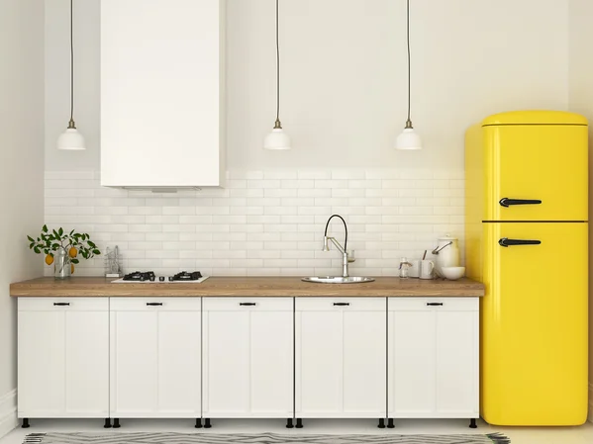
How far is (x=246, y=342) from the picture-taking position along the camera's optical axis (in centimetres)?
430

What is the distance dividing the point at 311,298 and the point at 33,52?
285 cm

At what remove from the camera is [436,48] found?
4980mm

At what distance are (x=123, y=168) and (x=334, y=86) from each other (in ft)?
5.79

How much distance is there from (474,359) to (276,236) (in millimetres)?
1758

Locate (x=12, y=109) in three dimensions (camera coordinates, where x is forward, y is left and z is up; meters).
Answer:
(4.47, 2.03, 0.81)

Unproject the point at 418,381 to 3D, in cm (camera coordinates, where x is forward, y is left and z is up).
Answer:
(430, -84, -110)

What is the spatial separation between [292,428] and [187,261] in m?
1.55

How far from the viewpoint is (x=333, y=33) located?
500 centimetres

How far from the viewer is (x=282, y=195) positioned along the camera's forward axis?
5000mm

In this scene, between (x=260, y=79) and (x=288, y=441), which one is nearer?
(x=288, y=441)

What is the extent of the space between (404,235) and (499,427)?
1567 mm

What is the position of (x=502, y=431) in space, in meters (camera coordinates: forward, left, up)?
(4.28, -1.41, -1.44)

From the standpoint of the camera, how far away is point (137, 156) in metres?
4.55

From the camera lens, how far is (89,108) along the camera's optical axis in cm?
502

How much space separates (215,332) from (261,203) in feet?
3.89

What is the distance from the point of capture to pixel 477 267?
453 cm

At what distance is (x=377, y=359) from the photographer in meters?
4.29

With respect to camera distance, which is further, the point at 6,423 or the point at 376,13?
the point at 376,13

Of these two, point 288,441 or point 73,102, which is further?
point 73,102

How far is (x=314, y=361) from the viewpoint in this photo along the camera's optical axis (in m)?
4.30
